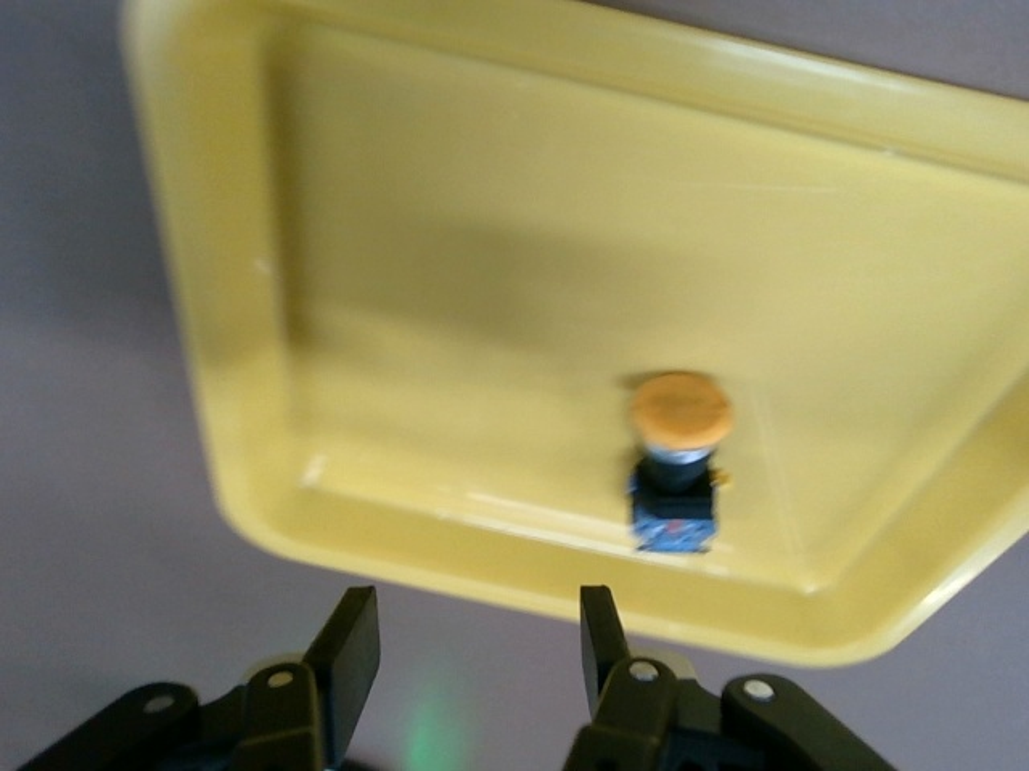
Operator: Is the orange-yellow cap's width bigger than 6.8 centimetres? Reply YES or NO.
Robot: NO
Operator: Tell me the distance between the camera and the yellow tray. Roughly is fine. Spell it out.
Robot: twenty-two centimetres
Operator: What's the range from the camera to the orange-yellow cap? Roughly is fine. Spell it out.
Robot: twenty-three centimetres
